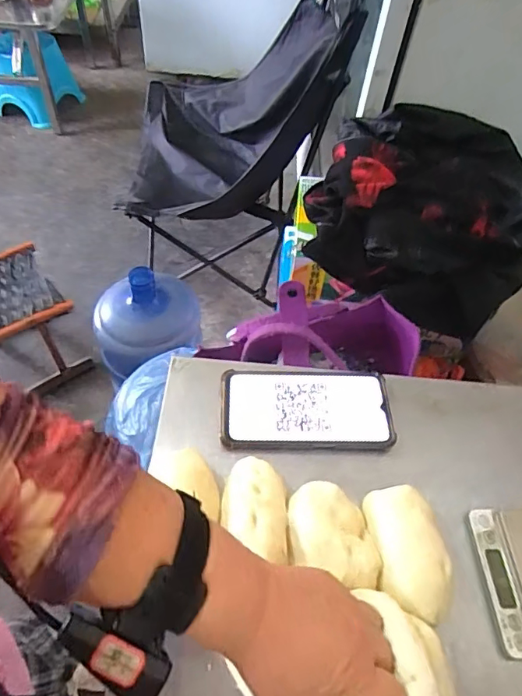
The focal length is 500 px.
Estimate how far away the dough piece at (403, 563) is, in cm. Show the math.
Edge pixels: (398, 485), (431, 626)
Actual size across the line of sight ≈ 11.8 cm
Apparent size = √((431 - 398)² + (626 - 485)²) = 145 px
Depth = focal length · actual size / apparent size = 500 · 11.8 / 145 = 40.7 cm
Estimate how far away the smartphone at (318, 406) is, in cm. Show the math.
Edge pixels: (221, 409), (390, 411)
Actual size across the line of sight ≈ 16.8 cm
Apparent size = √((390 - 221)² + (411 - 409)²) = 169 px
Depth = focal length · actual size / apparent size = 500 · 16.8 / 169 = 49.7 cm
